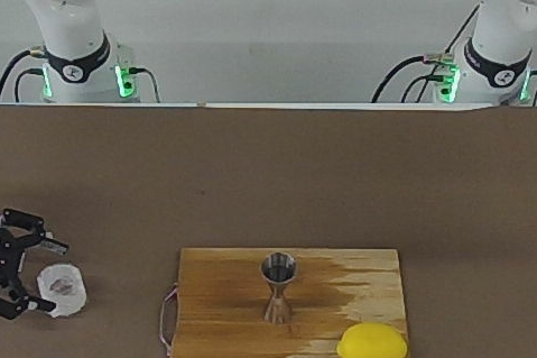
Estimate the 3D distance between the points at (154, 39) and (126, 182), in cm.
89.1
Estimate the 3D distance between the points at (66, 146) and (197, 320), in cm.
42.6
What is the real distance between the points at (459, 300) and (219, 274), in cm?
35.6
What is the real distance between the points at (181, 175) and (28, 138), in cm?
28.5
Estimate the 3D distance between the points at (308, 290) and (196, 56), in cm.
114.6
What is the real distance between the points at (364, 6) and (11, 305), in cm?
129.8
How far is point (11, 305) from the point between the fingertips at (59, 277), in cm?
9.3
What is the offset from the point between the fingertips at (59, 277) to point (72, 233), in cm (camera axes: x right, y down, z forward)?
-1.0, -6.2, 9.5
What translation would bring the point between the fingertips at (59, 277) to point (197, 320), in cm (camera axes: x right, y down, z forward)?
19.7, 5.9, -1.0
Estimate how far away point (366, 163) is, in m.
1.17
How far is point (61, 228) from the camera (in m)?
1.08
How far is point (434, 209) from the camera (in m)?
1.11
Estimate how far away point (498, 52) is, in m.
1.27
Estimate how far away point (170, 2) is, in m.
1.81
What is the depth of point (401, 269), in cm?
103.2
